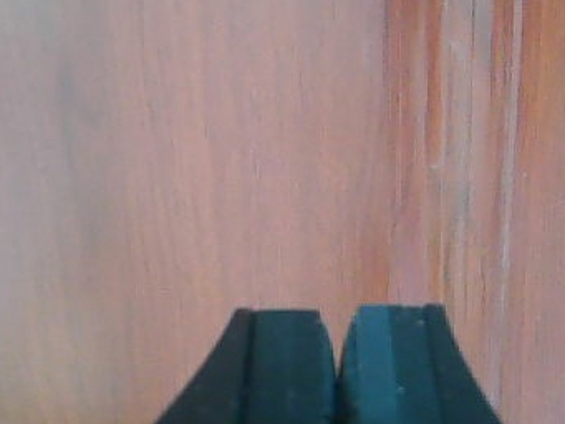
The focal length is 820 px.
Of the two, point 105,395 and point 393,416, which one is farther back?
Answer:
Point 105,395 is deeper.
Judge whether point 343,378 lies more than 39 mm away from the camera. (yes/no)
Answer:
Yes
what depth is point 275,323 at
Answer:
Around 99 mm.
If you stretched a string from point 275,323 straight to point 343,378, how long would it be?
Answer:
I'd say 12 mm.
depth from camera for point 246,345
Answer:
Approximately 96 mm.
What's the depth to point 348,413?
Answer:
Depth: 84 mm.
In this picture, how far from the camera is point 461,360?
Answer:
Estimated at 93 mm.
